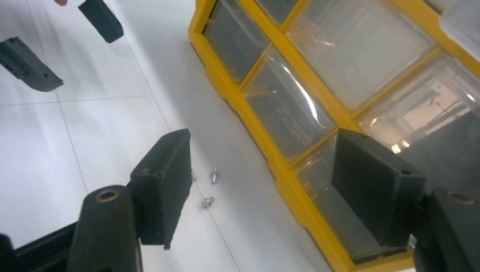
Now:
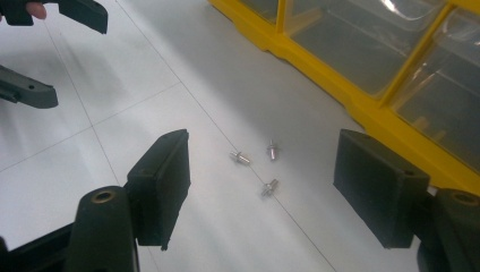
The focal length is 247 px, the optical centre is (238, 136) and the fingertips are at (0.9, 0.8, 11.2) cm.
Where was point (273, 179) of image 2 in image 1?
[211, 197]
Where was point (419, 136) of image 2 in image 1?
[305, 193]
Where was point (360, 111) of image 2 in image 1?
[277, 166]
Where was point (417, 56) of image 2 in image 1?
[317, 147]
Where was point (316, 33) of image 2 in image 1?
[262, 103]
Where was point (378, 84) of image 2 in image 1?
[291, 153]
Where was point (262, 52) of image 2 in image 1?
[220, 99]
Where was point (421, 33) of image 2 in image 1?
[323, 135]
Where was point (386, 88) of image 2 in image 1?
[295, 159]
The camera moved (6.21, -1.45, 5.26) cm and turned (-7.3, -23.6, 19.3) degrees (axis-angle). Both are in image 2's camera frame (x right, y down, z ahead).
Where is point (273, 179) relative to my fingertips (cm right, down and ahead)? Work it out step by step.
Match in image 1: (211, 197)
Lens distortion: small
With the camera's turn undone = (211, 197) rotated by (7.3, 23.6, -19.3) degrees = (330, 155)
Shift in x = 330 - 273 = 57 px
Pixels from centre = 330 - 238 = 92 px
Depth = (focal length × move right - pixels from centre × move ahead) / shift = (247 × 6.21 - 92 × 5.26) / 57 = (1533.87 - 483.92) / 57 = 1049.95 / 57 = 18.4 cm
Right of the camera = (x - centre x) × depth / focal length = (273 - 238) × 18.4 / 247 = 2.6 cm
Down from the camera = (y - centre y) × depth / focal length = (179 - 136) × 18.4 / 247 = 3.2 cm
Offset = (right, down, depth) - fingertips = (2.6, 3.2, 18.4) - (0.9, 0.8, 11.2) = (1.7, 2.4, 7.2) cm
If I closed now, would that point be between the fingertips? no
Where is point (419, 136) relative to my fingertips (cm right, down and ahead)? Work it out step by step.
Match in image 1: (305, 193)
Lens distortion: small, but the parallax is too slight for a reliable depth
Depth ≈ 17.4 cm
Right of the camera = (x - centre x) × depth / focal length = (419 - 238) × 17.4 / 247 = 12.8 cm
Down from the camera = (y - centre y) × depth / focal length = (136 - 136) × 17.4 / 247 = 0.0 cm
Offset = (right, down, depth) - fingertips = (12.8, 0.0, 17.4) - (0.9, 0.8, 11.2) = (11.9, -0.8, 6.2) cm
If I closed now, would that point be between the fingertips? no
